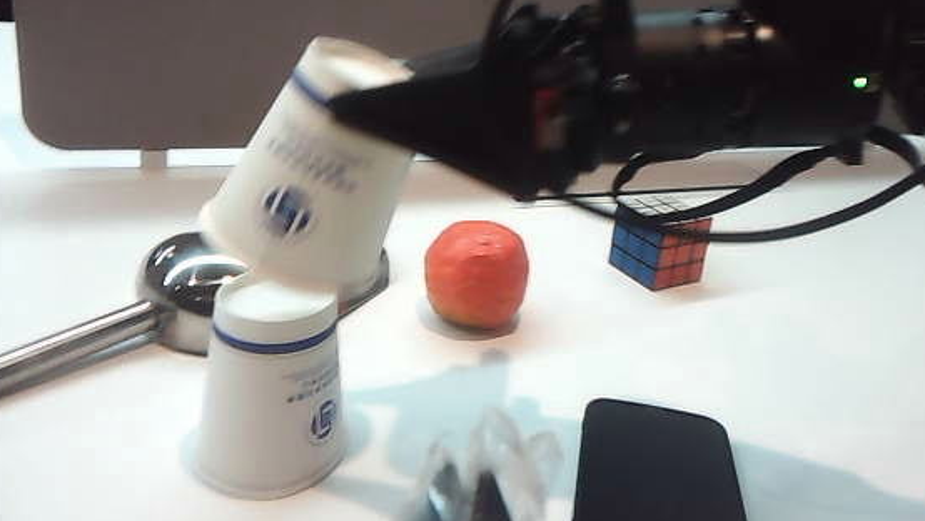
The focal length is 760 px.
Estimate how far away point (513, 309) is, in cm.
50.7
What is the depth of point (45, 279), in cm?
50.9
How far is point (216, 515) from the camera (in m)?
0.338
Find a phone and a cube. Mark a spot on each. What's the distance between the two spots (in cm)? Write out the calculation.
Phone: pixel (658, 496), depth ≈ 36.7 cm
Cube: pixel (658, 259), depth ≈ 59.9 cm
Difference across the image ≈ 9.8 cm
Depth difference = 59.9 - 36.7 = 23.2 cm
Distance = √(difference across the image² + depth difference²) = √(9.8² + 23.2²) = 25.2 cm
